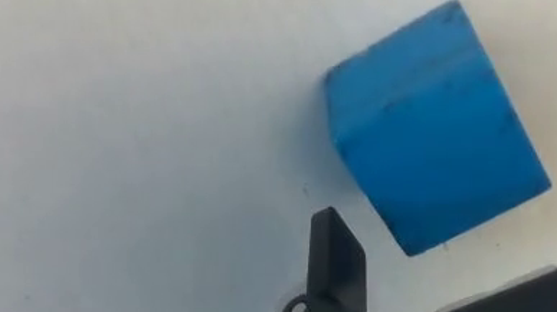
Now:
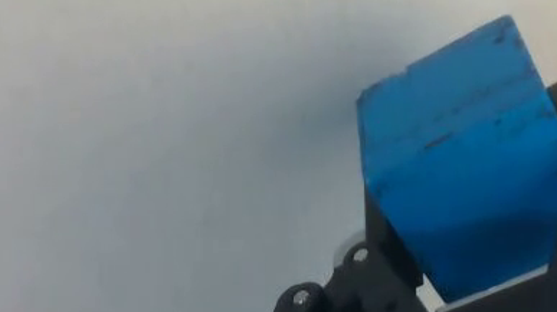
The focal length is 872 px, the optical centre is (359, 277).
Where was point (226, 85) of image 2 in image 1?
[222, 152]
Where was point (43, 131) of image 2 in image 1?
[19, 203]
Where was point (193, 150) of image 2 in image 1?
[185, 220]
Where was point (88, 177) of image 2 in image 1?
[69, 251]
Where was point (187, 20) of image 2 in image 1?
[179, 84]
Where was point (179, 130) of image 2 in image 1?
[169, 199]
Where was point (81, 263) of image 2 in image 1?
out of view
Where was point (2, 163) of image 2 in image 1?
out of view
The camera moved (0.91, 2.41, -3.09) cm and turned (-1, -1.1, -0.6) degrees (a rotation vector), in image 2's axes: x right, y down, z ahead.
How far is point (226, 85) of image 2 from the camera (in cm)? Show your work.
In image 1: (222, 152)
Lens distortion: small
Corrected for the turn = (222, 152) rotated by (1, 1.1, 0.6) degrees = (240, 135)
Shift in y = 135 - 85 = 50 px
Pixels from centre = 135 - 277 = -142 px
Depth = (focal length · move down - pixels from centre · move ahead) / shift = (872 · 2.41 - (-142) · (-3.09)) / 50 = (2101.52 - 438.78) / 50 = 1662.74 / 50 = 33.3 cm
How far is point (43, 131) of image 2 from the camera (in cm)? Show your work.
In image 1: (19, 203)
Lens distortion: small
Corrected for the turn = (19, 203) rotated by (1, 1.1, 0.6) degrees = (38, 185)
Shift in y = 185 - 131 = 54 px
Pixels from centre = 185 - 277 = -92 px
Depth = (focal length · move down - pixels from centre · move ahead) / shift = (872 · 2.41 - (-92) · (-3.09)) / 54 = (2101.52 - 284.28) / 54 = 1817.24 / 54 = 33.7 cm
